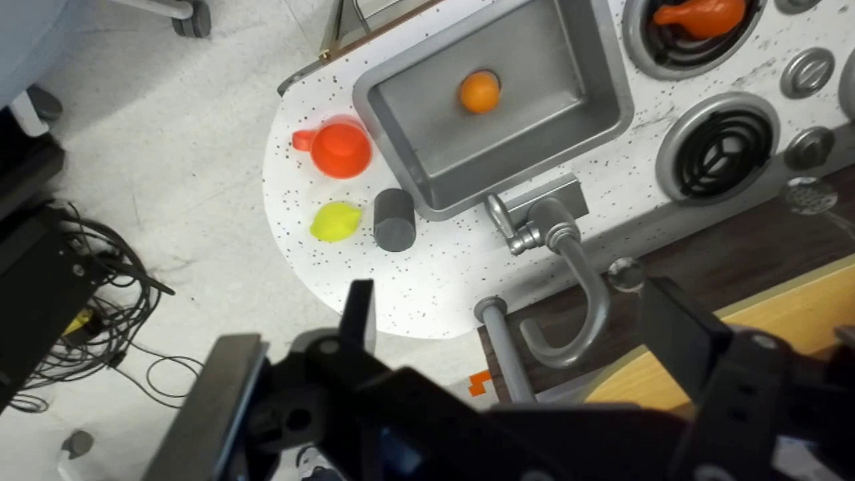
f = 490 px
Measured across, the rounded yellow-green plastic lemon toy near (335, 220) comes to 1.8 inches.
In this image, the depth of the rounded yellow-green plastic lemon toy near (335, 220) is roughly 20.6 inches.
